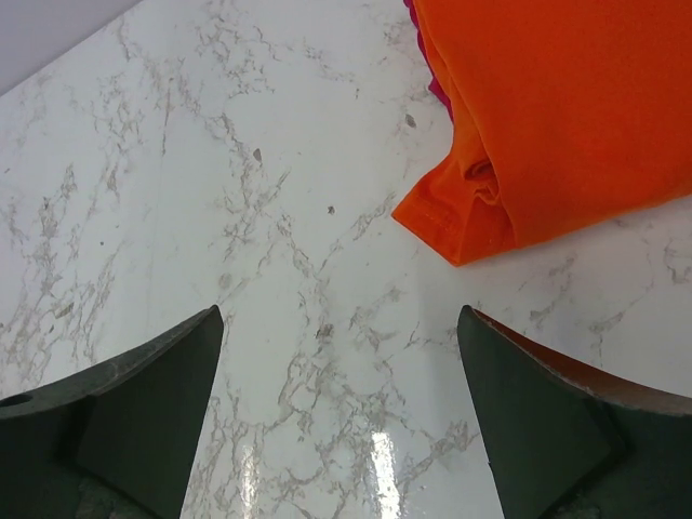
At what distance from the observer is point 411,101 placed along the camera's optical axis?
11.42 inches

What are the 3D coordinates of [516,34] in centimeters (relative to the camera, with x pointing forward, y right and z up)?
(20.0, 8.2, 10.8)

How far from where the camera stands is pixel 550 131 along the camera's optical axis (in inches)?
7.06

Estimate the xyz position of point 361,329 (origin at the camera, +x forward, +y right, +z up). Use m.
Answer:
(0.252, 0.011, -0.041)

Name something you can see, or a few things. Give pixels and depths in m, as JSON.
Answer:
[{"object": "folded orange shirt", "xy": [562, 108], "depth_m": 0.178}]

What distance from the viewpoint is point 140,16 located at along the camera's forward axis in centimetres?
52.3

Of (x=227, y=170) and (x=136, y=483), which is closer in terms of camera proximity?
(x=136, y=483)

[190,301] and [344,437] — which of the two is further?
[190,301]

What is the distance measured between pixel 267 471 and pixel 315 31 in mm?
342

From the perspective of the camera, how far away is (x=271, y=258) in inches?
11.84

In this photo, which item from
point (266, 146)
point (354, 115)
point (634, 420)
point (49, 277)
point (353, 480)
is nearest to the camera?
point (634, 420)

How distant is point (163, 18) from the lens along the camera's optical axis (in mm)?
493

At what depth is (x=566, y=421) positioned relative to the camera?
7.9 cm

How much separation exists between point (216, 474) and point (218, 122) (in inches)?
11.23

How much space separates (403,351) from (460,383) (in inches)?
1.36

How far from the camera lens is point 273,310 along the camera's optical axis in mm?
286

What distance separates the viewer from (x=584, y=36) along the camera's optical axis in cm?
18.1

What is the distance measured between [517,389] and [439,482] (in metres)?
0.13
